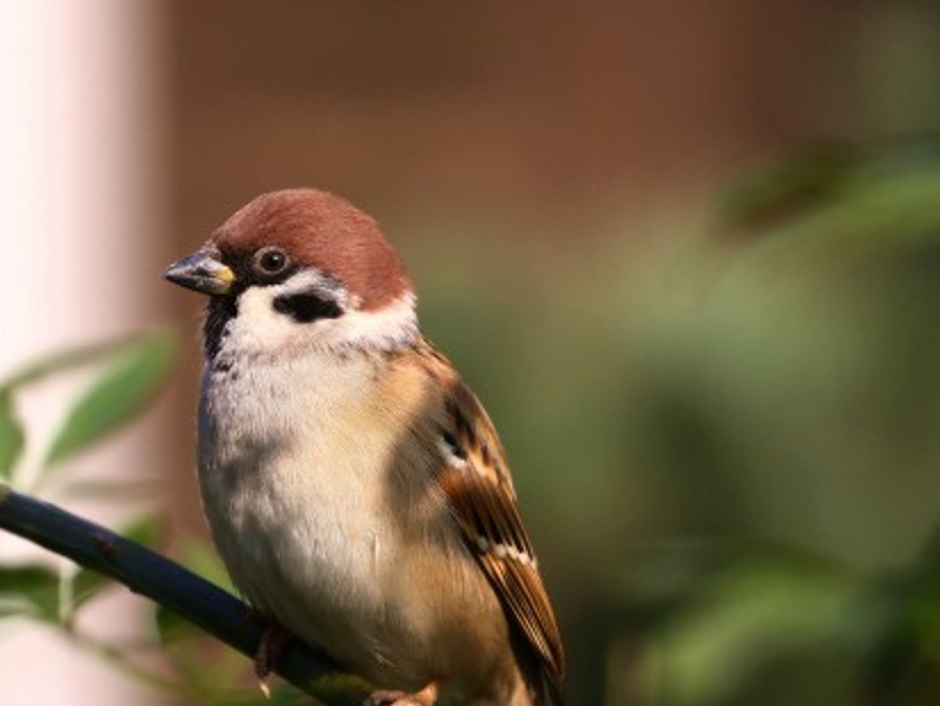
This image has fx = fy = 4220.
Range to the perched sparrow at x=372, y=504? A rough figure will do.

68 cm

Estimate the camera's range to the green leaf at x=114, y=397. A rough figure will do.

56 cm

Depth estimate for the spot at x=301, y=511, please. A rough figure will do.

67 cm

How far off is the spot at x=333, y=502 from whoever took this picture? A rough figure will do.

67 cm

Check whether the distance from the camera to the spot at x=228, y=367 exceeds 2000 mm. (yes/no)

no

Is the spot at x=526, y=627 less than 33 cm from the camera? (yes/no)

no

